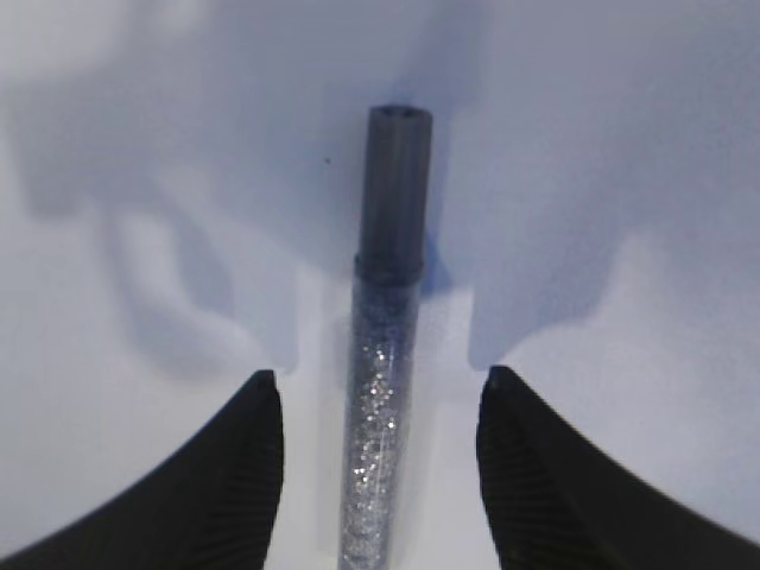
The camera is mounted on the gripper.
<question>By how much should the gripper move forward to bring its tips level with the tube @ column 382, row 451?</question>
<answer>approx. 0.7 centimetres</answer>
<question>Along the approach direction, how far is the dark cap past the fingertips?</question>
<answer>approx. 0.5 centimetres</answer>
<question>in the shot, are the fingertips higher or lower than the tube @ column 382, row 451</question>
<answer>higher</answer>
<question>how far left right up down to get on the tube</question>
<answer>right 0.1 centimetres, down 2.4 centimetres</answer>
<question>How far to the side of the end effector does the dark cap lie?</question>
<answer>right 0.3 centimetres</answer>
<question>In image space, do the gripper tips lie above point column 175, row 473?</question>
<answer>yes</answer>
